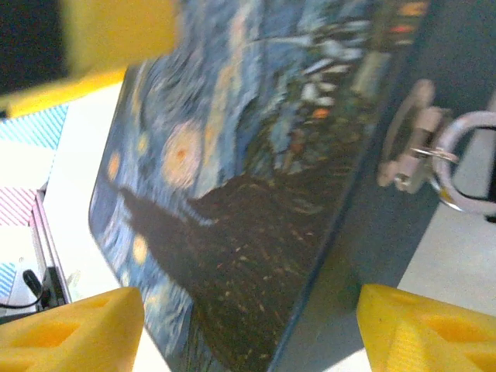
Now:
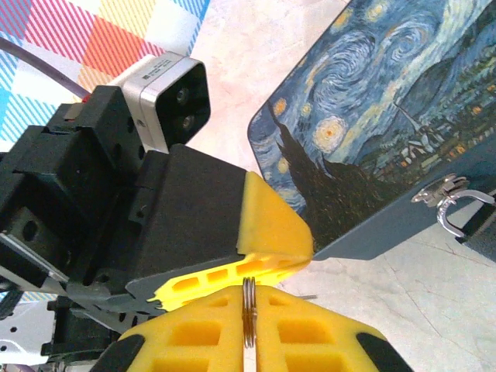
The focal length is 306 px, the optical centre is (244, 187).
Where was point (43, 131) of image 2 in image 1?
moved
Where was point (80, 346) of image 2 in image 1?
out of view
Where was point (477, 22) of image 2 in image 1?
out of view
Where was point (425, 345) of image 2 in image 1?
out of view
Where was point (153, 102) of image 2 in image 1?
out of view
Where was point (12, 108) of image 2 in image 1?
out of view
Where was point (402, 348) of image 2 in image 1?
out of view
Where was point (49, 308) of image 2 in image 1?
out of view
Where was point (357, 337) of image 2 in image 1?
on the gripper
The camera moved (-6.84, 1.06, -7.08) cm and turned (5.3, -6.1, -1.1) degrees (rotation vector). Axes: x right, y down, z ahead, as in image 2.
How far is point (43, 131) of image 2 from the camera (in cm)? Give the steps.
Same point in image 1: it moved, so can't triangulate
Depth ≈ 9.7 cm
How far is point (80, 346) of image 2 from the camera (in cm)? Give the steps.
Same point in image 1: out of view, so can't triangulate
Depth ≈ 35.2 cm
